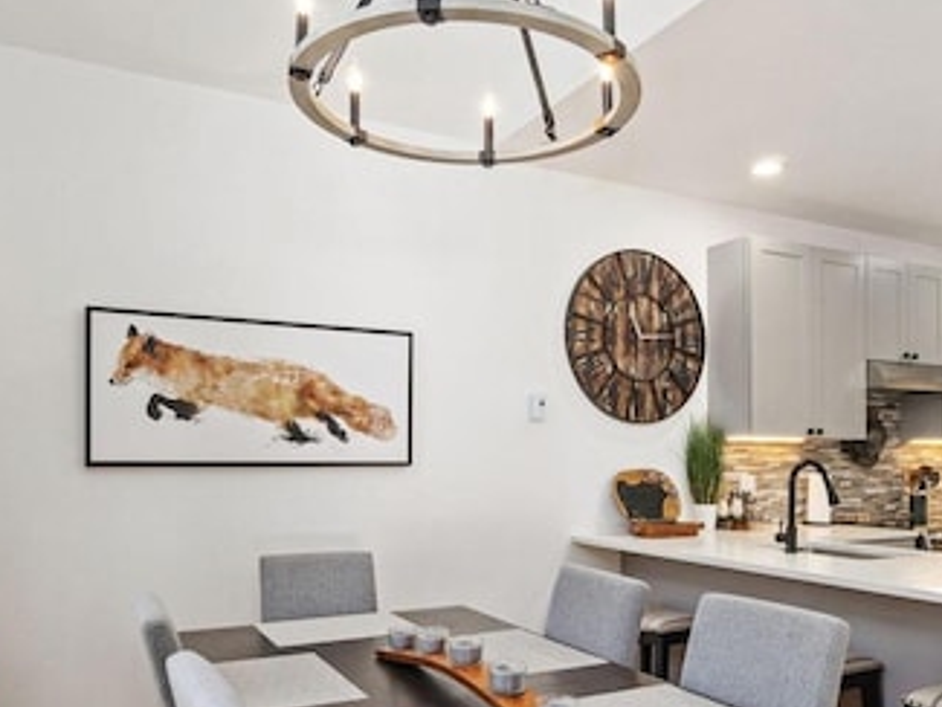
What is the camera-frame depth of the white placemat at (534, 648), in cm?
223.6
